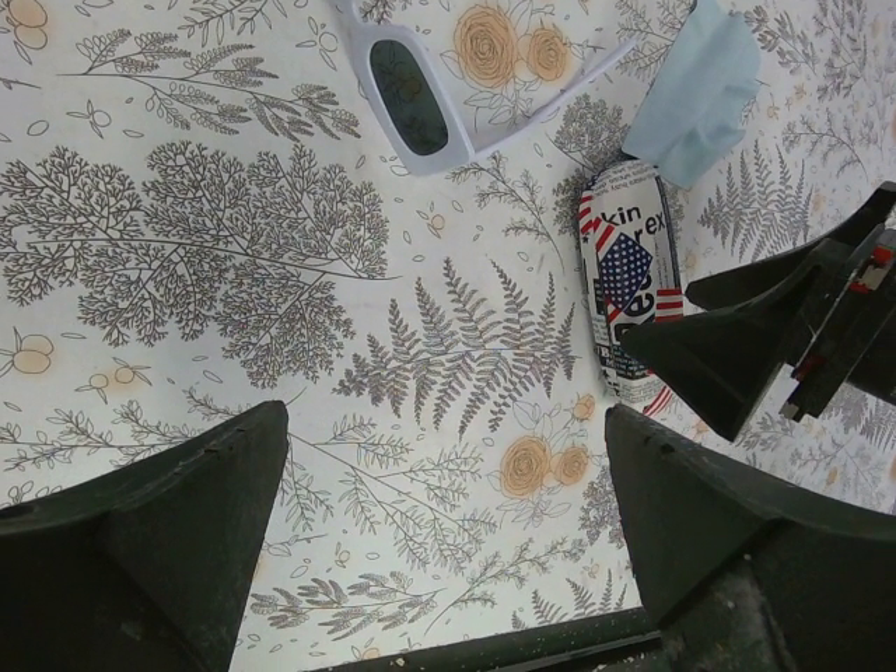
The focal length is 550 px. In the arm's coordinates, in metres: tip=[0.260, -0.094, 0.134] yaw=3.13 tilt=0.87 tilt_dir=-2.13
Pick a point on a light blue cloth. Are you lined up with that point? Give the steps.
Light blue cloth: at (686, 125)
Where the gripper would land if it went straight down: (304, 345)
Gap right in the image ≈ 0.252 m
Gap up in the image ≈ 0.129 m
Image right, in the arm's axes = (cos(yaw), sin(yaw)) = (cos(3.13), sin(3.13)) = (-1.000, 0.012)
Image up, in the arm's axes = (-sin(yaw), cos(yaw)) = (-0.012, -1.000)
Move = gap right × image right + gap up × image up = 0.252 × (-1.000, 0.012) + 0.129 × (-0.012, -1.000) = (-0.254, -0.126) m
Goal = tip + move = (0.260, -0.094) + (-0.254, -0.126) = (0.006, -0.220) m
Length of the move = √((-0.254)² + (-0.126)²) = 0.284 m
Lined up (within 0.02 m)? 0.284 ≥ 0.02, so no
